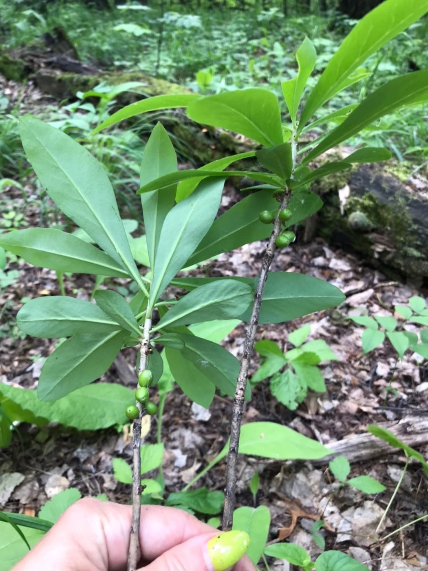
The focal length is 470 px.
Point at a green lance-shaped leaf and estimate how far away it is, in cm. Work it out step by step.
Pixel: (78, 188)
Endpoints: (27, 118), (141, 282)
Apparent span = √((141 - 27)² + (282 - 118)²) = 200 px
Real span ≈ 9.0 cm
Depth = focal length · real span / apparent span = 470 · 9.0 / 200 = 21.1 cm
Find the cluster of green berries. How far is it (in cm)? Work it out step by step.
Pixel: (142, 397)
Endpoints: (137, 418), (148, 369)
Apparent span = √((148 - 137)² + (418 - 369)²) = 50 px
Real span ≈ 2.0 cm
Depth = focal length · real span / apparent span = 470 · 2.0 / 50 = 18.8 cm
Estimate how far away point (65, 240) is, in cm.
21.0
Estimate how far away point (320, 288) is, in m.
0.208
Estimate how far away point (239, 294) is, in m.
0.191
